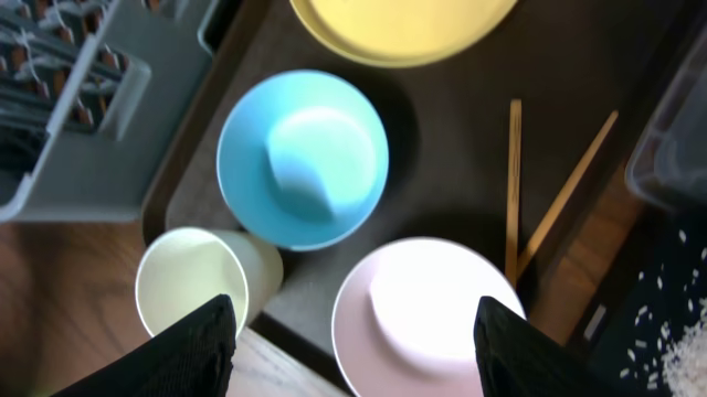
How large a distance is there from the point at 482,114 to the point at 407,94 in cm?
5.8

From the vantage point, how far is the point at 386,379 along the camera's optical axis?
248 mm

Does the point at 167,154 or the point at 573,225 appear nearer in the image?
the point at 573,225

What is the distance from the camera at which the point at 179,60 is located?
268 millimetres

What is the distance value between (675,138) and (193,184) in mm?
358

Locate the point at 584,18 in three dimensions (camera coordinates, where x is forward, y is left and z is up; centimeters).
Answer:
(25.1, -16.6, 12.7)

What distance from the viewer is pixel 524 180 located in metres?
0.26

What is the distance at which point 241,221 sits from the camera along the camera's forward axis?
0.25 metres

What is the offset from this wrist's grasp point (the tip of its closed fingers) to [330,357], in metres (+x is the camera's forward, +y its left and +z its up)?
(0.187, 0.015, -0.092)

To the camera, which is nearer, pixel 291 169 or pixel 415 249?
pixel 415 249

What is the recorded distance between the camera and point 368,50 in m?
0.28

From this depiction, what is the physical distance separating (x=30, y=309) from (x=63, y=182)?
0.19m

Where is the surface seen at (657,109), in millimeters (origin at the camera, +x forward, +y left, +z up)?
(238, -207, 59)

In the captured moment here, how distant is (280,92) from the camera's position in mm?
255

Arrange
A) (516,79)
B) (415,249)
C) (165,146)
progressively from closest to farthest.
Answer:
(415,249) < (516,79) < (165,146)

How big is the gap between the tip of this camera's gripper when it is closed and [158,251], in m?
0.17

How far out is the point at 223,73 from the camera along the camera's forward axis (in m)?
0.29

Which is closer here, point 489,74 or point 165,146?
point 489,74

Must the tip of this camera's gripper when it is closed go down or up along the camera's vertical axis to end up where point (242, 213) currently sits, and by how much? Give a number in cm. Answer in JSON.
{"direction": "up", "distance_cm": 2.3}

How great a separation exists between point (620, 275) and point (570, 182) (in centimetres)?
7.3

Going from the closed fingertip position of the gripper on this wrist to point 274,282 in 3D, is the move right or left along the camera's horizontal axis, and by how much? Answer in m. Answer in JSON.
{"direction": "left", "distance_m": 0.056}

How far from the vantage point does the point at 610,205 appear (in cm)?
24.8

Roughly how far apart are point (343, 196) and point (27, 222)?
0.31 metres

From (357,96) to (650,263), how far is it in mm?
230

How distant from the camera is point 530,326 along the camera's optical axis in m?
0.08

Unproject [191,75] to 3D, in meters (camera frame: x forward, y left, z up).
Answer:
(0.284, 0.126, 0.097)

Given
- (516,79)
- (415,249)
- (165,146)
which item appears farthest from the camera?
(165,146)
